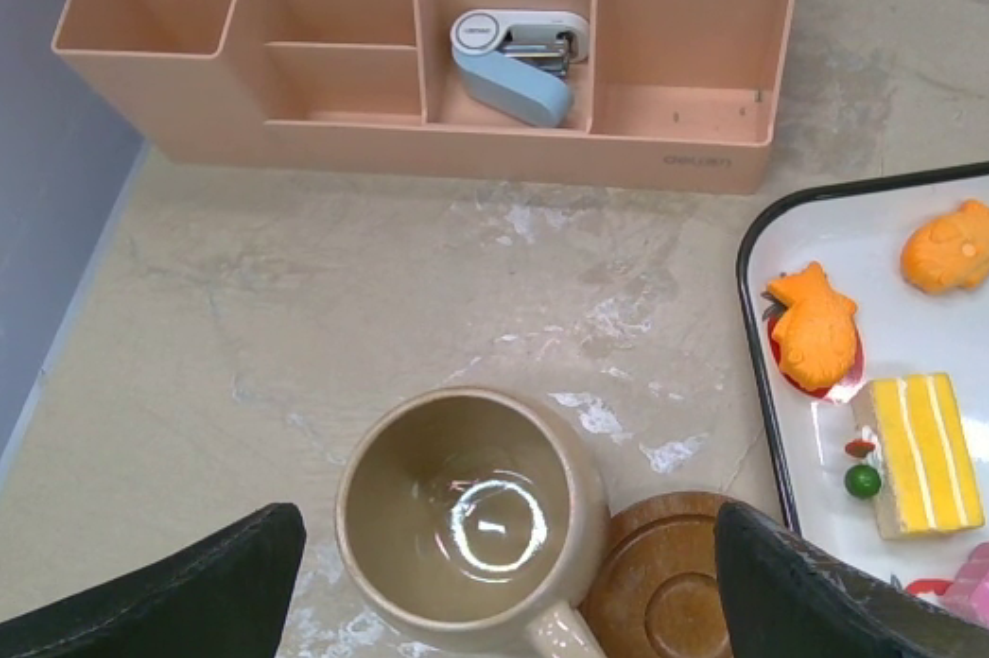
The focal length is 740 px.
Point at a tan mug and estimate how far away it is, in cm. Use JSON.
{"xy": [471, 511], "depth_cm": 32.9}
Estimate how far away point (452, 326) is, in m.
0.366
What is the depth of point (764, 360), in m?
0.329
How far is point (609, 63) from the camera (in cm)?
36.4
